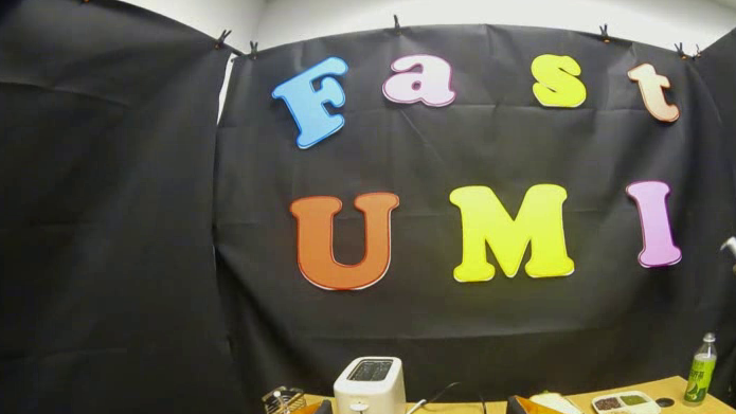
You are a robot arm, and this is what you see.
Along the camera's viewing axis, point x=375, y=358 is 28 inches out.
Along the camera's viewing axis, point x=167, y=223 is 32 inches out.
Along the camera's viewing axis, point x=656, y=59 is 31 inches out.
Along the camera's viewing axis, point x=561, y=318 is 29 inches out.
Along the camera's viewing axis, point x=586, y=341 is 27 inches out.
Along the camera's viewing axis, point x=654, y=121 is 30 inches out.
